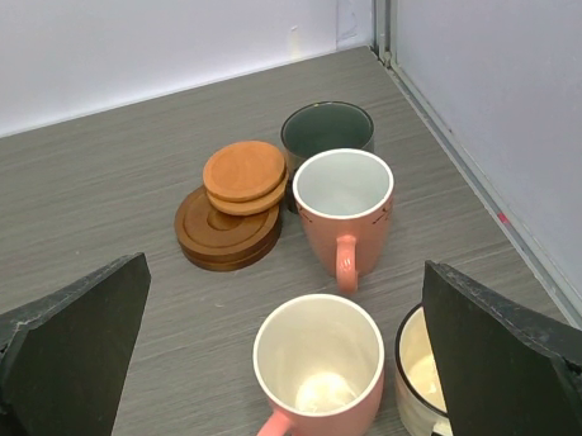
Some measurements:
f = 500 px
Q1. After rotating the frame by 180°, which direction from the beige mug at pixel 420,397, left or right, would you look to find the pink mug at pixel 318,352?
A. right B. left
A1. A. right

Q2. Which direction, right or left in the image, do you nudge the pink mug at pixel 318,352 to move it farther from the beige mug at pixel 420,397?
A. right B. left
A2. B. left

